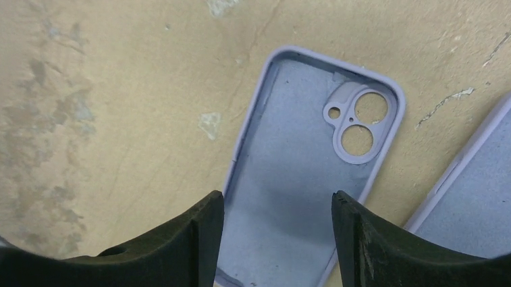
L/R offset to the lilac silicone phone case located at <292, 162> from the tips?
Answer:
I need to move sideways to line up with the lilac silicone phone case located at <292, 162>, and the move is 0.008 m right.
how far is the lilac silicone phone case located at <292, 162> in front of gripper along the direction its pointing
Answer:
Depth-wise, along the approach, the lilac silicone phone case located at <292, 162> lies in front of the fingers by 0.026 m.
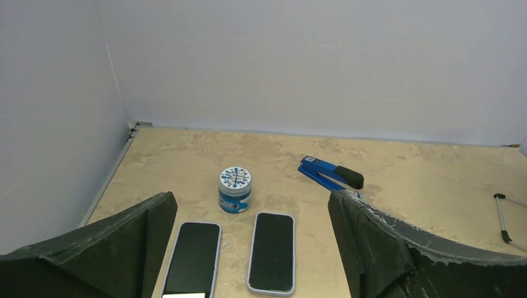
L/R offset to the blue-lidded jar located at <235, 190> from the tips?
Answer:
I need to move sideways to line up with the blue-lidded jar located at <235, 190>, and the move is 0.049 m left.
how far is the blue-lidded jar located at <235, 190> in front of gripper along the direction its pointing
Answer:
Depth-wise, along the approach, the blue-lidded jar located at <235, 190> lies in front of the fingers by 0.191 m.
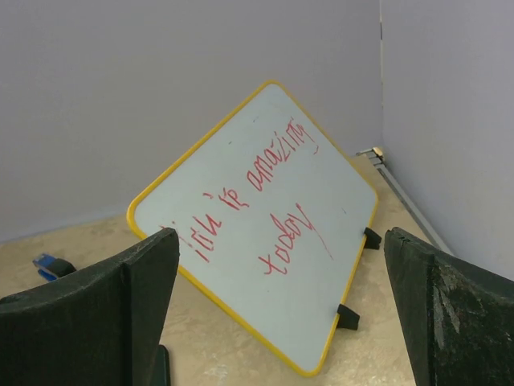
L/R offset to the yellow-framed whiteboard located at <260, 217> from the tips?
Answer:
I need to move sideways to line up with the yellow-framed whiteboard located at <260, 217>, and the move is 0.029 m left.
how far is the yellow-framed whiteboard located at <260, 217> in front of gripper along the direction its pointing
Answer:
Depth-wise, along the approach, the yellow-framed whiteboard located at <260, 217> lies in front of the fingers by 0.169 m.
